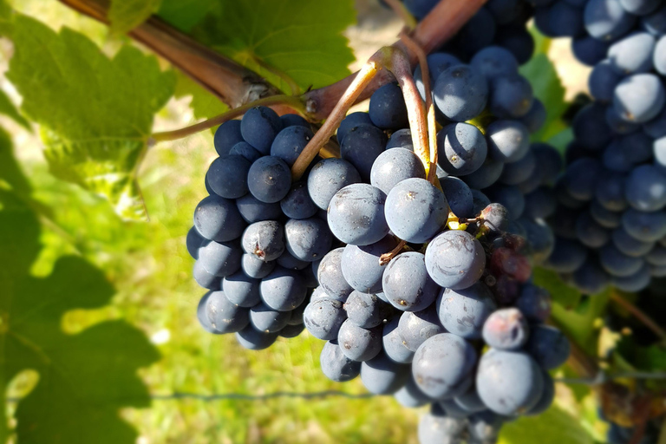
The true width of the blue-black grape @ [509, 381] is 0.6 in.
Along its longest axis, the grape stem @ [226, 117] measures 1.7 in.
